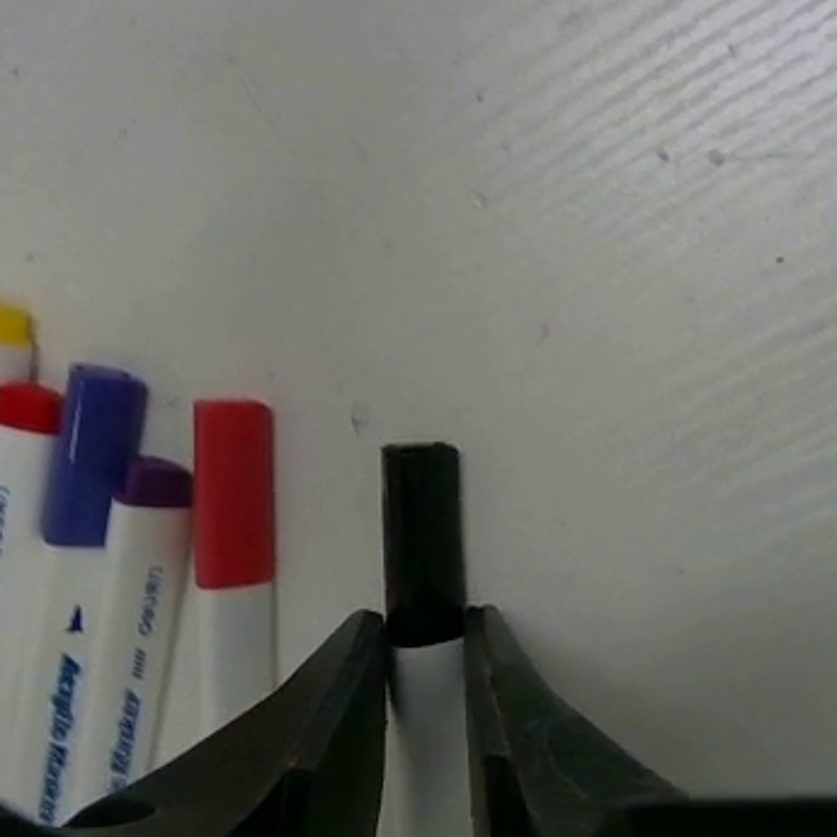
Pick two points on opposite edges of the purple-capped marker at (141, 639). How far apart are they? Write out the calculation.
True size ≈ 1.2 cm
Edges: (102, 634), (170, 644)
Size in pixels = sqrt((170 - 102)^2 + (644 - 634)^2) = 69 px
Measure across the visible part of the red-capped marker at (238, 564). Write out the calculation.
True size ≈ 1.3 cm
Edges: (195, 564), (275, 564)
Size in pixels = 275 - 195 = 80 px
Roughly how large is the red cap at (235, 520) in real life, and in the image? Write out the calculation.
True size ≈ 3.0 cm
Edges: (235, 401), (235, 585)
Size in pixels = 585 - 401 = 184 px
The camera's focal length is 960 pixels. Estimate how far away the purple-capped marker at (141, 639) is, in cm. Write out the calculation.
Distance from the camera = focal length * true size / size in pixels = 960 * 1.2 / 69 = 16.7 cm
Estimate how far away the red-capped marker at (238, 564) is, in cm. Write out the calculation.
Distance from the camera = focal length * true size / size in pixels = 960 * 1.3 / 80 = 15.6 cm
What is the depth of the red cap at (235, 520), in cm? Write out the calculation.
Distance from the camera = focal length * true size / size in pixels = 960 * 3.0 / 184 = 15.7 cm
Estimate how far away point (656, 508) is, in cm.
14.1
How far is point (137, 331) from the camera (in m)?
0.16
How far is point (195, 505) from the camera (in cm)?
15.8
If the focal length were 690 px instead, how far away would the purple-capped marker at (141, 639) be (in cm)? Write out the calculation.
Distance from the camera = focal length * true size / size in pixels = 690 * 1.2 / 69 = 12.0 cm
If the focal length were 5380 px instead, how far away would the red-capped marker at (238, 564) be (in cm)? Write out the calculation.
Distance from the camera = focal length * true size / size in pixels = 5380 * 1.3 / 80 = 87.4 cm
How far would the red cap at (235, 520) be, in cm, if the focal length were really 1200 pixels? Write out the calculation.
Distance from the camera = focal length * true size / size in pixels = 1200 * 3.0 / 184 = 19.6 cm
